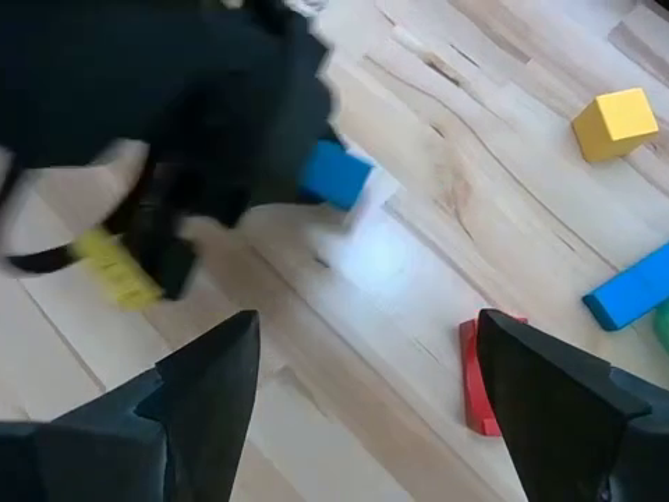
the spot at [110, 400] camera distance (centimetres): 6.3
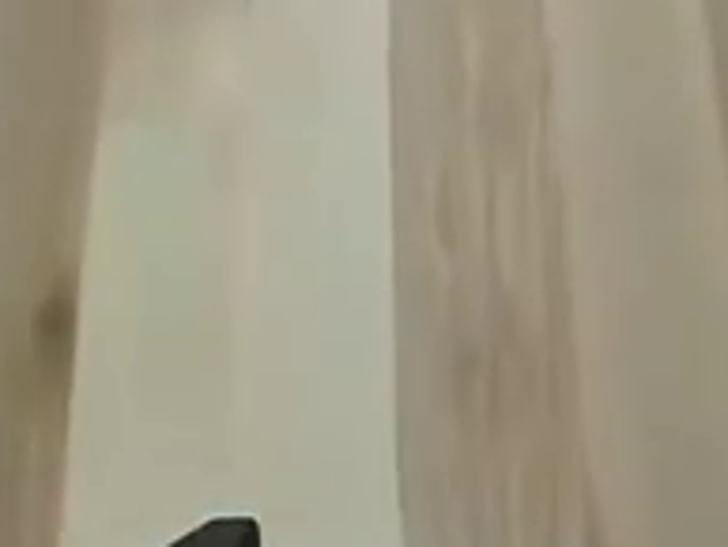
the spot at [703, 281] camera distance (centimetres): 30.7
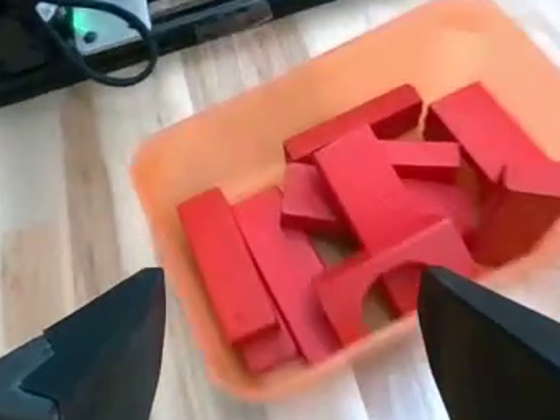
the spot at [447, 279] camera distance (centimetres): 9.8
